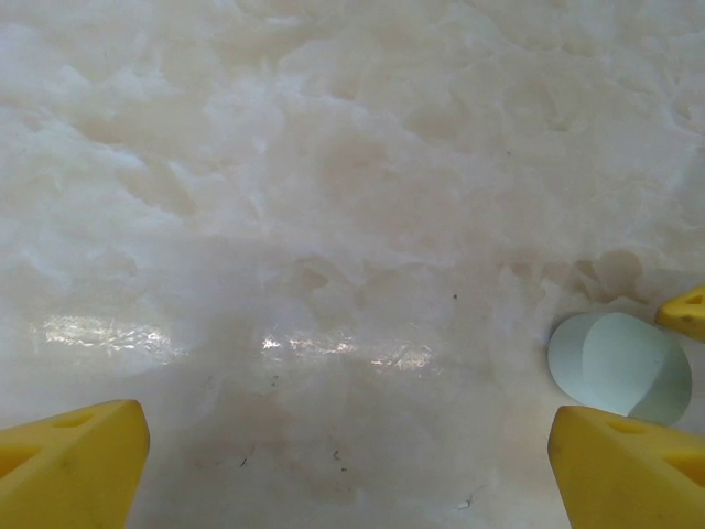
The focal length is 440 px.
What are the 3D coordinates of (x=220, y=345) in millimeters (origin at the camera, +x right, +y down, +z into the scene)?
(-45, 28, 157)

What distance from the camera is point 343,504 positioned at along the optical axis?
0.530 feet

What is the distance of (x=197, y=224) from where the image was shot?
160 mm

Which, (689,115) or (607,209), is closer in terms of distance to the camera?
(607,209)

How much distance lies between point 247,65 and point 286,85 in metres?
0.02

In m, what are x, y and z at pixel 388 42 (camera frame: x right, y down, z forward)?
(0.019, -0.100, 0.192)

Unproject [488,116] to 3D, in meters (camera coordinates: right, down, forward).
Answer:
(0.067, -0.071, 0.201)

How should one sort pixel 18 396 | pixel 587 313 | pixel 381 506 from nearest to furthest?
1. pixel 18 396
2. pixel 381 506
3. pixel 587 313

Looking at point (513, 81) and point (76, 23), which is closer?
point (76, 23)

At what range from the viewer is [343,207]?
0.18 meters

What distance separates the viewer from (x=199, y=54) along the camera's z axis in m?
0.17

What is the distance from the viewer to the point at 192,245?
159 millimetres

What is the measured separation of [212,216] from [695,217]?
0.25 metres

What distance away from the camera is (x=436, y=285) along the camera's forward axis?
183 millimetres

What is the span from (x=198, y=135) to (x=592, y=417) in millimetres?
154

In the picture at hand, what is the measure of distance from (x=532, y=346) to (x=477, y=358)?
29 millimetres

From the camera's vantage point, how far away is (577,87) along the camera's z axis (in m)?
0.22

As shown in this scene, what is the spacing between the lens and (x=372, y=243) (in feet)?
0.58

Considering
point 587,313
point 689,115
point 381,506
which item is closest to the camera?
point 381,506

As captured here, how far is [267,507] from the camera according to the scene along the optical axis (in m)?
0.15

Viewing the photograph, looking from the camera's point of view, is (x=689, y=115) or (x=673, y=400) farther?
(x=689, y=115)

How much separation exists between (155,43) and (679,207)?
26.3cm

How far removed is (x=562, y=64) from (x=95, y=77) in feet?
0.70
